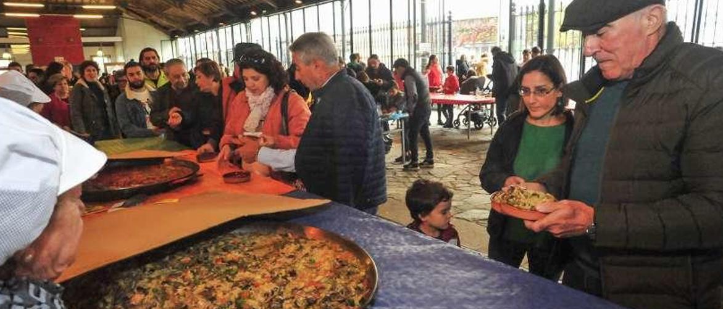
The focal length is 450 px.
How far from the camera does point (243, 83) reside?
3.91 metres

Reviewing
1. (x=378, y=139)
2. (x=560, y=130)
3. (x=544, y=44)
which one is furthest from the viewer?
(x=544, y=44)

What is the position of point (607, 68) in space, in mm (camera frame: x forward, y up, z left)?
(1532, 290, -827)

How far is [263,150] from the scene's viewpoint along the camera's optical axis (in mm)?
2746

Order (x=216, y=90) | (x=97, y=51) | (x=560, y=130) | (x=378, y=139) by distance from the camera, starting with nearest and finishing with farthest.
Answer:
(x=560, y=130)
(x=378, y=139)
(x=216, y=90)
(x=97, y=51)

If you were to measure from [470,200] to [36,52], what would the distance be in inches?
836

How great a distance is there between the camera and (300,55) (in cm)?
262

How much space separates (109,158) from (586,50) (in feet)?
9.17

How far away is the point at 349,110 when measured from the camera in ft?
8.14

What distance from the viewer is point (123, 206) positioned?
6.63 ft

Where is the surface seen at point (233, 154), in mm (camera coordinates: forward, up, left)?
(2976, 0, 848)

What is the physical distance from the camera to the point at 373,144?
8.66 feet

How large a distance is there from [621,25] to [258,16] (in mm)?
16667

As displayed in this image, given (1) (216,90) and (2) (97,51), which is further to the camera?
(2) (97,51)

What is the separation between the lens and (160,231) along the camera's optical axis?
1.59 m

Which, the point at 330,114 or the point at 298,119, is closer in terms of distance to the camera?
the point at 330,114

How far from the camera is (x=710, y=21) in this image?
7373 mm

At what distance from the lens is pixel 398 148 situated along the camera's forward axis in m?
8.86

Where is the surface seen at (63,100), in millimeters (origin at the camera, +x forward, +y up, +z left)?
(6441, 773, 4288)

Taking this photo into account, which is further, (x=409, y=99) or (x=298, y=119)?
(x=409, y=99)

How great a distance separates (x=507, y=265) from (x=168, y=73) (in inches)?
172

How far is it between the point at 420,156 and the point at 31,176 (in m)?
7.43

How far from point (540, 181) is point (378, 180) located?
41.9 inches
